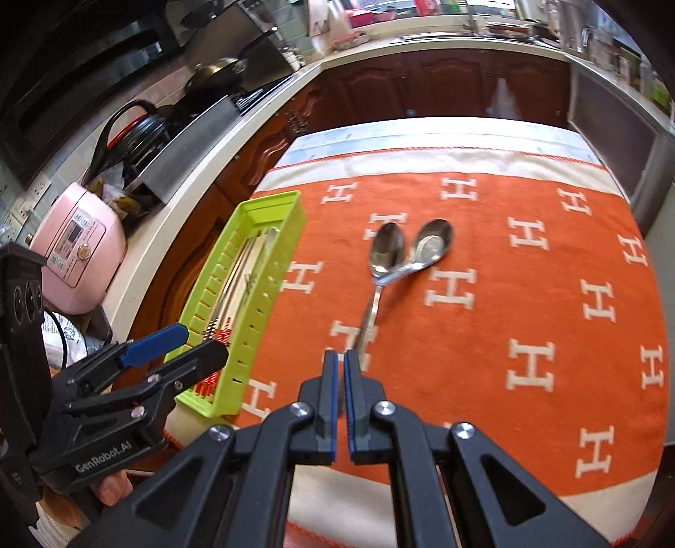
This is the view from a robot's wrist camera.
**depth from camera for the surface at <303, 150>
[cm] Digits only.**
50.4

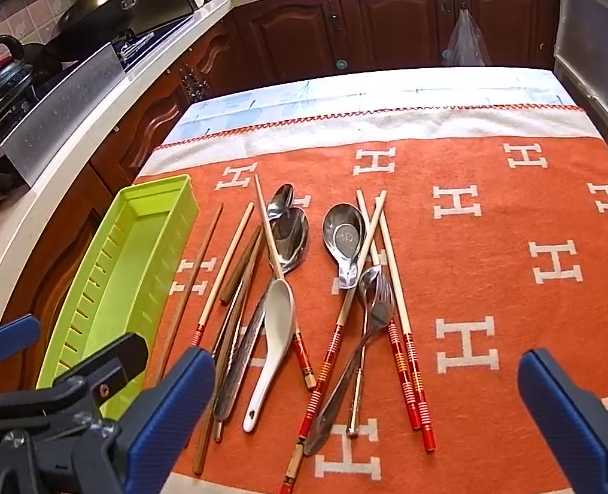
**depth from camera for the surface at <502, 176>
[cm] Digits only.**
33.9

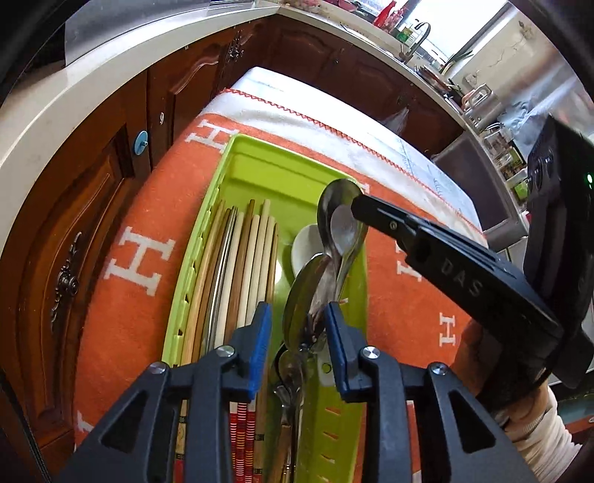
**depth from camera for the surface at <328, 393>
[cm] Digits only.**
14.1

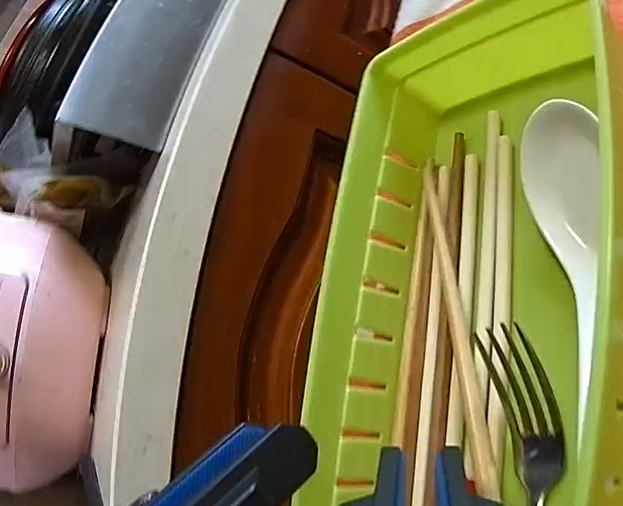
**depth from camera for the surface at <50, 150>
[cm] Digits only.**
41.0

